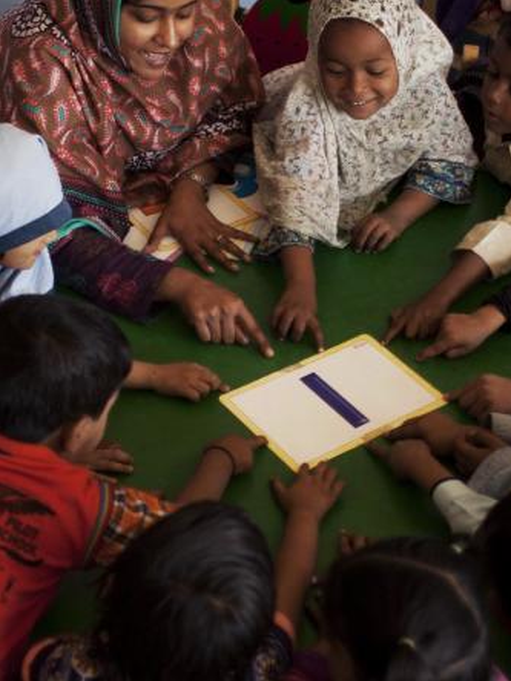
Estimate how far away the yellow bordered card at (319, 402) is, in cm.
183.9
